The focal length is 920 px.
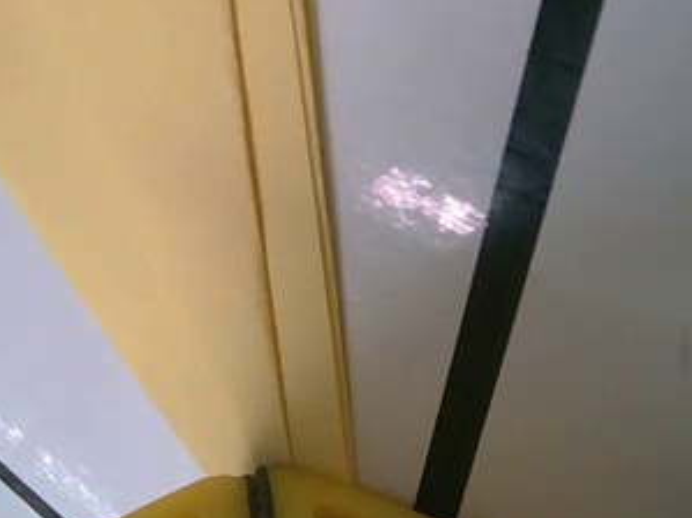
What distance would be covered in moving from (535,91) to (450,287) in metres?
0.018

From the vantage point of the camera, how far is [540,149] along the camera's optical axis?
6.3 centimetres

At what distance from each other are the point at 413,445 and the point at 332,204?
22mm

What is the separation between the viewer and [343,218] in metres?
0.076

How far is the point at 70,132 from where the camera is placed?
94 mm

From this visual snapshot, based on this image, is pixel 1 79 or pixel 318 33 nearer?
pixel 318 33

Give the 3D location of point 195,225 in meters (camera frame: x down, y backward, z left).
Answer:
(-0.003, -0.087, 0.014)

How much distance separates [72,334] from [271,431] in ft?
0.105

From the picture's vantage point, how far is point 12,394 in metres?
0.124

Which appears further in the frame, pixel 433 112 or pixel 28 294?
pixel 28 294

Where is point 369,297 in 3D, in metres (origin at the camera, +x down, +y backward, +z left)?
(0.003, -0.078, -0.002)

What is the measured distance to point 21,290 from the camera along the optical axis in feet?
0.368

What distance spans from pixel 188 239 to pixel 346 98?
2.5cm

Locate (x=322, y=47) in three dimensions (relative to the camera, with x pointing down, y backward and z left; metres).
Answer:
(-0.017, -0.071, 0.002)

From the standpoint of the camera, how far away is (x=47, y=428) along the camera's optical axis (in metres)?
0.121

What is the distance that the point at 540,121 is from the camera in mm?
62

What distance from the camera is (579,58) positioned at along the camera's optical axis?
0.059 m

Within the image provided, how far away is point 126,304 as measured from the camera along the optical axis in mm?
99

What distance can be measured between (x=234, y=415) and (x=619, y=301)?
0.044 metres

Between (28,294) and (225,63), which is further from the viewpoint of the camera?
(28,294)

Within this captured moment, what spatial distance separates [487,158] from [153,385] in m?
0.052
